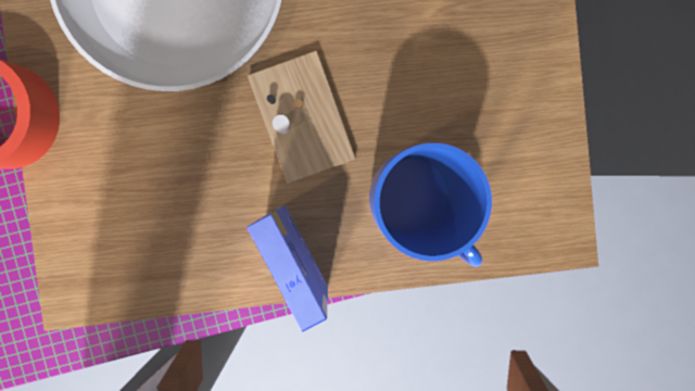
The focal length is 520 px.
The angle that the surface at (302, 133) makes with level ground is 0 degrees.
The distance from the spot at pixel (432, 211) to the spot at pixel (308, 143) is 13.1 centimeters.
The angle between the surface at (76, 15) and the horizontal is 39 degrees.
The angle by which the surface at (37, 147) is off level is 90 degrees.
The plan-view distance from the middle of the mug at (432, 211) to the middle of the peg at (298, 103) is 13.4 centimeters.
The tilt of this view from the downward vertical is 3 degrees.
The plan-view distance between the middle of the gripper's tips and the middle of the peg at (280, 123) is 11.8 centimeters.
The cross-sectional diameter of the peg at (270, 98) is 0.7 centimeters.
